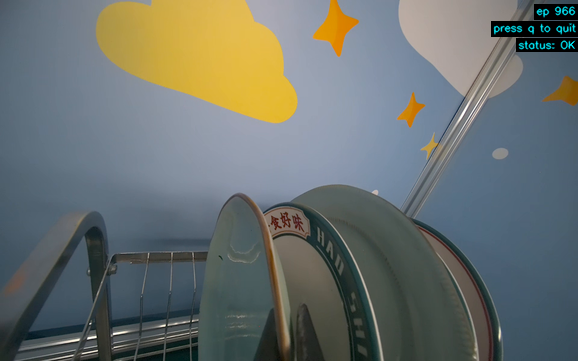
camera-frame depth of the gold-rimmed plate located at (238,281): 0.166 m
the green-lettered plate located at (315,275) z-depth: 0.135 m
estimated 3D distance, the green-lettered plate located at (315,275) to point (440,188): 0.577 m
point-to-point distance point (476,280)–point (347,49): 0.320 m
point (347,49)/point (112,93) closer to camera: point (112,93)
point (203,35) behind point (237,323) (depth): 0.073 m
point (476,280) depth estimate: 0.163 m
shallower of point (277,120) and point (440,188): point (277,120)
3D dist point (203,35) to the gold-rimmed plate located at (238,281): 0.262 m
